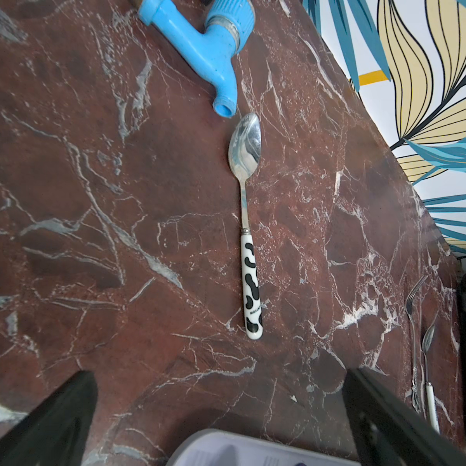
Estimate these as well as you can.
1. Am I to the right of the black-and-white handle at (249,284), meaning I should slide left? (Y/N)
N
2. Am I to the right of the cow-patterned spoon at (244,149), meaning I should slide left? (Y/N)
N
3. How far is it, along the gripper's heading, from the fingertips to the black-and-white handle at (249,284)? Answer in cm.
Something like 11.6 cm.
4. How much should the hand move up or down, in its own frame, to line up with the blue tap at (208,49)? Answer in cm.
The up/down offset of the blue tap at (208,49) from the tool axis, in gripper coordinates, is 11.5 cm up.
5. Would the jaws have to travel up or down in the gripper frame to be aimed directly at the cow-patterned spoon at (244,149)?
In the gripper's own frame, pointing straight at the cow-patterned spoon at (244,149) requires the gripper to move up.
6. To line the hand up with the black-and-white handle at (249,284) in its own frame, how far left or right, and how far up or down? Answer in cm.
You'd move 2.6 cm to the right and 4.8 cm down.
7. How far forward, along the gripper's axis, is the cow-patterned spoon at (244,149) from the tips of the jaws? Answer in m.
That'd be 0.170 m.
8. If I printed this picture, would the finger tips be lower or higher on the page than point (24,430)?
The finger tips are higher in the picture.
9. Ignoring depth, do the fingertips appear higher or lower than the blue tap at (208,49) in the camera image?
In the camera image, the fingertips appear lower than the blue tap at (208,49).
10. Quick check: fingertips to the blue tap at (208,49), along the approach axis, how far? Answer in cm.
About 18.1 cm along the axis.
